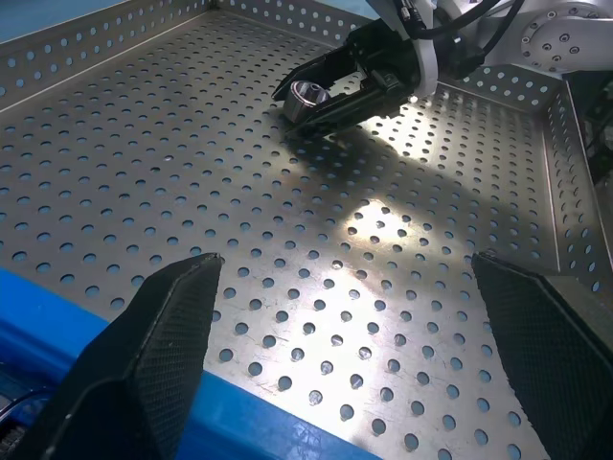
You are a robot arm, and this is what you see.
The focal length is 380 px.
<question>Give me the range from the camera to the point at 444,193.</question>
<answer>28.5 cm</answer>
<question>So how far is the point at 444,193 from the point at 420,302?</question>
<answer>10.8 cm</answer>
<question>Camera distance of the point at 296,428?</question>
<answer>10.4 cm</answer>
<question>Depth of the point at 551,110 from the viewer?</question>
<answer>38.7 cm</answer>
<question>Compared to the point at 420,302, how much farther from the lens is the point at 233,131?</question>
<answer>8.8 cm</answer>
